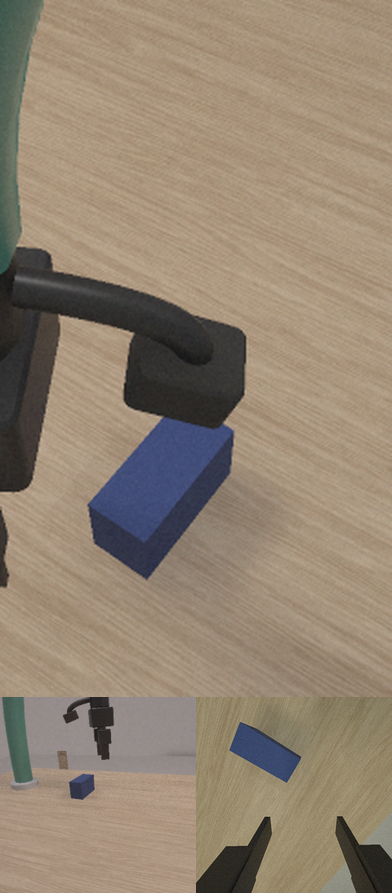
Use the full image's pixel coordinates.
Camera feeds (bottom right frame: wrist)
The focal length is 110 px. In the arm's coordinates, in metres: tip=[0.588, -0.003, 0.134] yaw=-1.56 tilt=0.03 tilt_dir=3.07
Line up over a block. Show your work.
Block: at (264, 752)
Going straight down, the gripper lands at: (303, 793)
Gap right in the image ≈ -0.049 m
Gap up in the image ≈ 0.075 m
Image right, in the arm's axes = (cos(yaw), sin(yaw)) = (cos(-1.56), sin(-1.56)) = (0.011, -1.000)
Image up, in the arm's axes = (-sin(yaw), cos(yaw)) = (1.000, 0.011)
Move = gap right × image right + gap up × image up = -0.049 × (0.011, -1.000) + 0.075 × (1.000, 0.011) = (0.074, 0.050) m
Goal = tip + move = (0.588, -0.003) + (0.074, 0.050) = (0.662, 0.047) m
Distance to move = √(0.074² + 0.050²) = 0.089 m
Lined up already (within 0.02 m)? 0.089 ≥ 0.02, so no
